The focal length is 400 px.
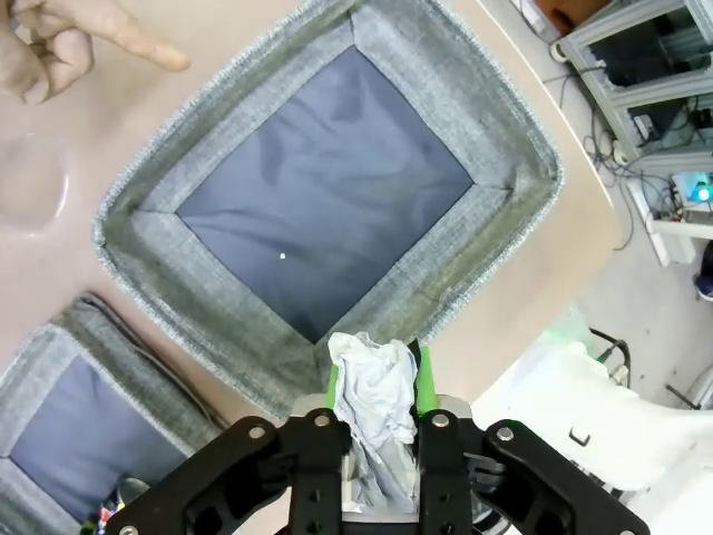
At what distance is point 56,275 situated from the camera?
0.28 m

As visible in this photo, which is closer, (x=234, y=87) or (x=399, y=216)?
(x=234, y=87)

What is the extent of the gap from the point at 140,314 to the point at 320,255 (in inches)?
6.36

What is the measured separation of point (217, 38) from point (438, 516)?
0.35m

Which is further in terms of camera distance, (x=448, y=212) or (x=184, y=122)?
(x=448, y=212)

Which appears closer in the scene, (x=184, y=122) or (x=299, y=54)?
(x=184, y=122)

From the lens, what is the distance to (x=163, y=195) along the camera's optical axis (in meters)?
0.29

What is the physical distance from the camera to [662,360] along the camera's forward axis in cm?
162.9

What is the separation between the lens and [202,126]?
26.3 cm

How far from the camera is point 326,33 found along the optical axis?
0.946 ft

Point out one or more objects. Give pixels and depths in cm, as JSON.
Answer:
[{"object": "crumpled white paper wad", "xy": [374, 389], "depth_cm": 10.8}]

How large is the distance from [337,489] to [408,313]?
25.9 cm

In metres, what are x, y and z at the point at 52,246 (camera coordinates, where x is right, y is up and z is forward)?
(-0.267, 0.022, 0.278)

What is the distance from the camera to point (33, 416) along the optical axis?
0.940 feet

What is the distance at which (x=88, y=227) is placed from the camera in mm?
285

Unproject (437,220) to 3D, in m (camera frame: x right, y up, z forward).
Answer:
(0.066, 0.045, 0.344)

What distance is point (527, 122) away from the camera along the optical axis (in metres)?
0.27

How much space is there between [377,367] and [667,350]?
2.22 m
